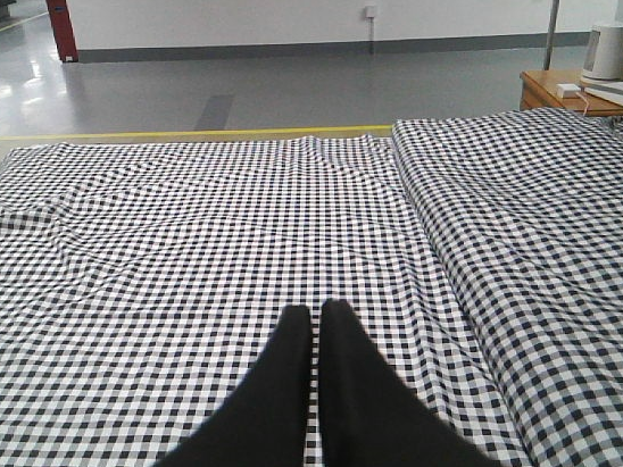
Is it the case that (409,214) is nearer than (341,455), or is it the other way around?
(341,455)

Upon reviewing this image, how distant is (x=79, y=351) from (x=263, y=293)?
27.4 cm

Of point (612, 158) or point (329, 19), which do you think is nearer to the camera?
point (612, 158)

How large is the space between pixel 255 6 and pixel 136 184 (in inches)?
140.08

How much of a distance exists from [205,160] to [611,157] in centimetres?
90.2

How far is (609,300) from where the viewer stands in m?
0.73

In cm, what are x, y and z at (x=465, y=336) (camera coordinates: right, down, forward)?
(21.2, 14.2, 78.3)

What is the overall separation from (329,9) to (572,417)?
4.34 m

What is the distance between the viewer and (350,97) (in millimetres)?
3548

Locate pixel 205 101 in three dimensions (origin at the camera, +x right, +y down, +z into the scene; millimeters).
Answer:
(-686, -852, 3595)

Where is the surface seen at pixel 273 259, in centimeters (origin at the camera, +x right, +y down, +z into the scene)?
(-6.6, 4.6, 98.5)

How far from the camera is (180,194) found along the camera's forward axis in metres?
1.23

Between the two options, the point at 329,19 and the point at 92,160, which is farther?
the point at 329,19

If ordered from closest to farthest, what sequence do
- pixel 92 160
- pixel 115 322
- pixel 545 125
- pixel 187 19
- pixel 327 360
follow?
pixel 327 360 → pixel 115 322 → pixel 545 125 → pixel 92 160 → pixel 187 19

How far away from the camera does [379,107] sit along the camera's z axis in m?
3.34

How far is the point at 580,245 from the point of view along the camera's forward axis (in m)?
0.84

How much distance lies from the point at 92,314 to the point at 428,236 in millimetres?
576

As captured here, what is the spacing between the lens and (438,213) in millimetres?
1010

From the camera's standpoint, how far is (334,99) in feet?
11.52

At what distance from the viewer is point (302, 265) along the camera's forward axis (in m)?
0.97

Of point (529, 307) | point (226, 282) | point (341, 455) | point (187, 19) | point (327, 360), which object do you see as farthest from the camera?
point (187, 19)

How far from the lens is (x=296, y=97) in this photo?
3.59 metres

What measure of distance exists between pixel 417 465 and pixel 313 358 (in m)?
0.05
